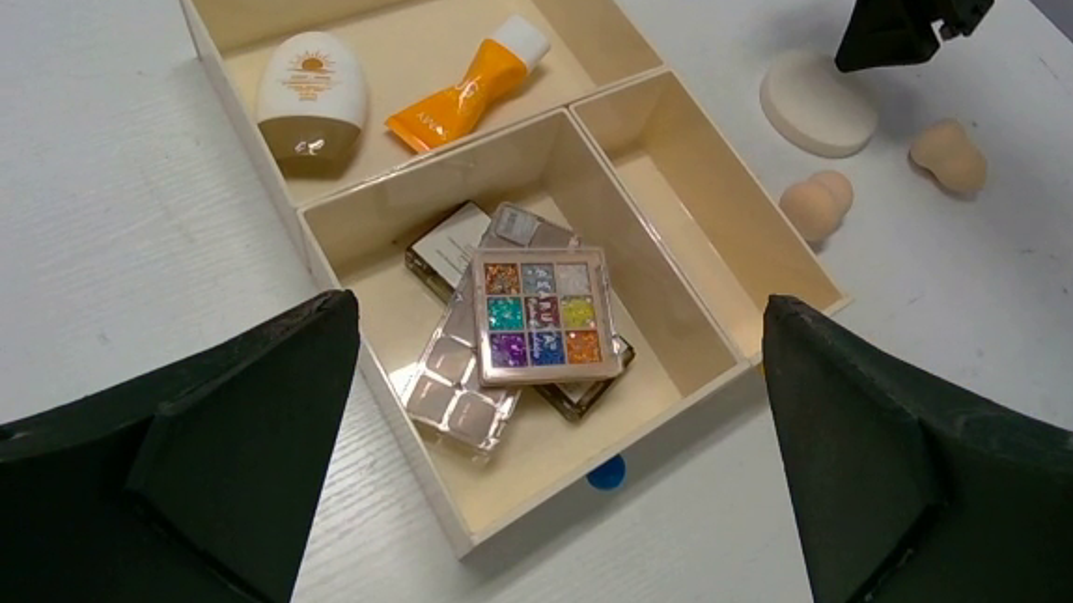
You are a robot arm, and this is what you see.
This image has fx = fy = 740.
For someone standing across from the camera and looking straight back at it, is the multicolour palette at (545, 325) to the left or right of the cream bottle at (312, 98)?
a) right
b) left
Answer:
b) left
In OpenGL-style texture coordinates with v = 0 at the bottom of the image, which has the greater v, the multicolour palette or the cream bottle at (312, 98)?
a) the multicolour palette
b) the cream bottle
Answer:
b) the cream bottle
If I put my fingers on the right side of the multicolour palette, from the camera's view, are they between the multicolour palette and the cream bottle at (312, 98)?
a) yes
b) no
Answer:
b) no
